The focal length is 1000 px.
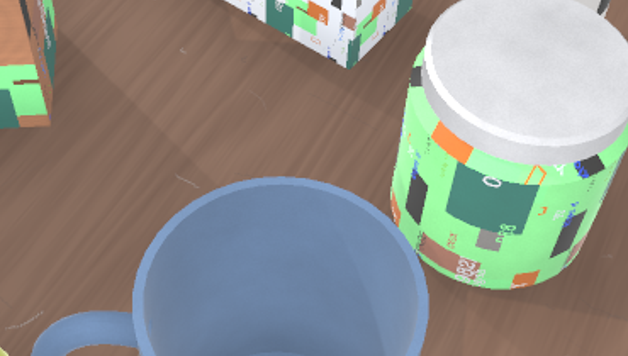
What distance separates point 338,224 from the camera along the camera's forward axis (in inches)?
12.44

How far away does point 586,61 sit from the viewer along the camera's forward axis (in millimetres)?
366

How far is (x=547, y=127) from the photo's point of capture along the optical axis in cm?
34.6

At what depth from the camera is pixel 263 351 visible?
1.291 feet

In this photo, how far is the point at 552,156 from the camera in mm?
348

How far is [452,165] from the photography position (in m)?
0.365

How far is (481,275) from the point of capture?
1.336ft
